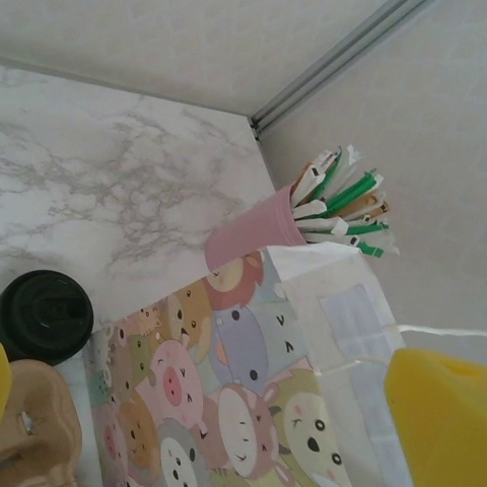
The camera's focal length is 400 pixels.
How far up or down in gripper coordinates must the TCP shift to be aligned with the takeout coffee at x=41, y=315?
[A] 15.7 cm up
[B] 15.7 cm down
[B]
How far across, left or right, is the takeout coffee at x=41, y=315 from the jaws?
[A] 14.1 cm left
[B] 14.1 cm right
[A]
